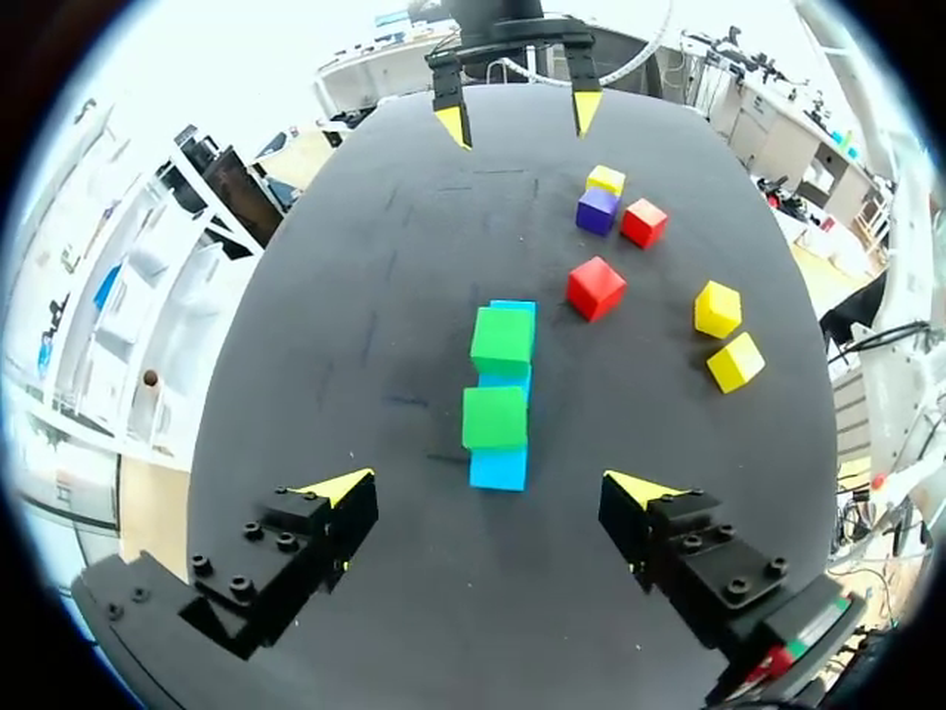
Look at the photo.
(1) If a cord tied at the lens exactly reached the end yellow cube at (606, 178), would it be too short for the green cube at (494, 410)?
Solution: No
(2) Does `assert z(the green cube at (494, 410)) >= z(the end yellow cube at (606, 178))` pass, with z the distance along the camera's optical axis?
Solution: No
